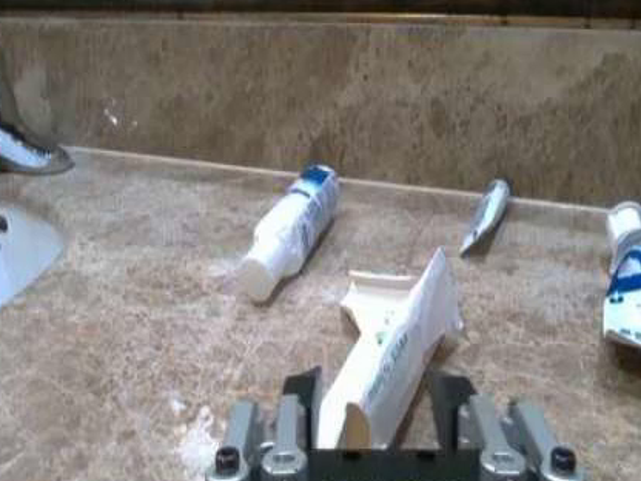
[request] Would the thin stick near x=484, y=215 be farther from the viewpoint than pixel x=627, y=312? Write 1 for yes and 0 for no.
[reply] 1
